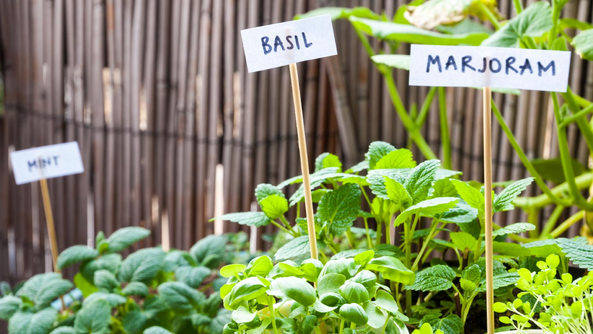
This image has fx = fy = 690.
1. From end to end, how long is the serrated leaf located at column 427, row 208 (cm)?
roughly 4.3 cm
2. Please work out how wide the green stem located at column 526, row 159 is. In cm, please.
roughly 0.6 cm
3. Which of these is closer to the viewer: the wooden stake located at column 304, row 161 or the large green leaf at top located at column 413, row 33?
the wooden stake
